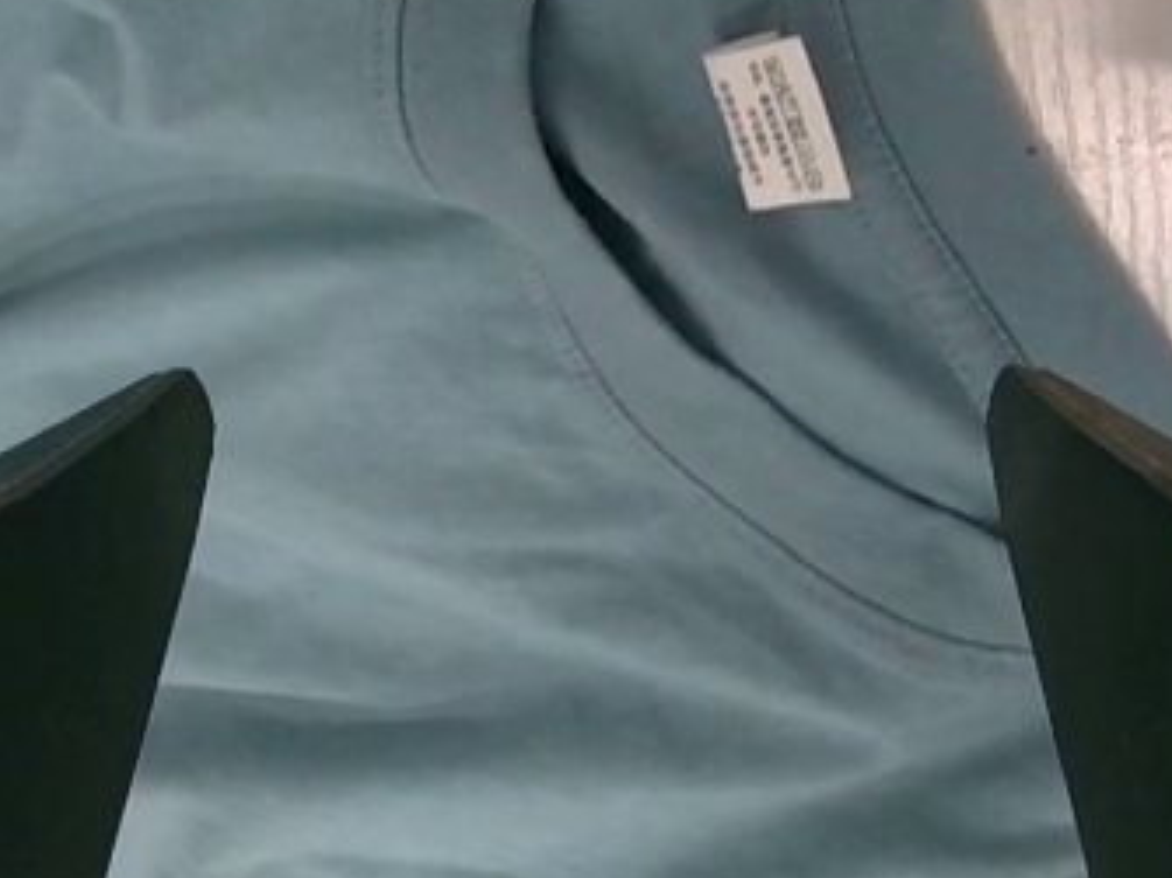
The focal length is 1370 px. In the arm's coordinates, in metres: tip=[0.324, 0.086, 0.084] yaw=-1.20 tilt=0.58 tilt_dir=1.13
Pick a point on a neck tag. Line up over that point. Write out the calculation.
Neck tag: pixel (778, 124)
Where the gripper would land: (783, 179)
Offset right in the image ≈ -0.001 m
Offset up in the image ≈ 0.009 m
Image right, in the arm's axes = (cos(yaw), sin(yaw)) = (cos(-1.20), sin(-1.20)) = (0.362, -0.932)
Image up, in the arm's axes = (-sin(yaw), cos(yaw)) = (0.932, 0.362)
Move = offset right × image right + offset up × image up = -0.001 × (0.362, -0.932) + 0.009 × (0.932, 0.362) = (0.008, 0.004) m
Goal = tip + move = (0.324, 0.086) + (0.008, 0.004) = (0.332, 0.090) m
Length of the move = √(0.008² + 0.004²) = 0.009 m
Already lined up (within 0.02 m)? 0.009 < 0.02, so yes
